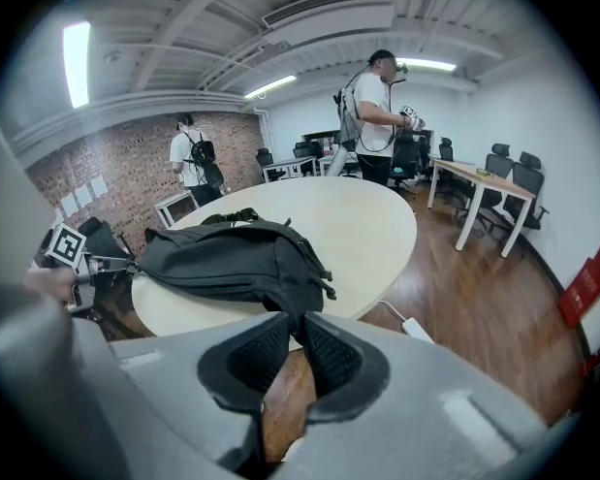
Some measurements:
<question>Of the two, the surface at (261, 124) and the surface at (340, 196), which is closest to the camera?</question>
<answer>The surface at (340, 196).</answer>
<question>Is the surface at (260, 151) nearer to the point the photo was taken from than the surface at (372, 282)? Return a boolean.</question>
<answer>False</answer>
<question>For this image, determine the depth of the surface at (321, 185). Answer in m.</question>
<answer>0.7 m.</answer>
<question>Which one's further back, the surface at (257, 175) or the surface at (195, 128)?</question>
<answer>The surface at (257, 175).</answer>
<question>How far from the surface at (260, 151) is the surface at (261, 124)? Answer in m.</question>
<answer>1.5 m.</answer>
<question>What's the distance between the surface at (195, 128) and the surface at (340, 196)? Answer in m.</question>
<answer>3.8 m.</answer>
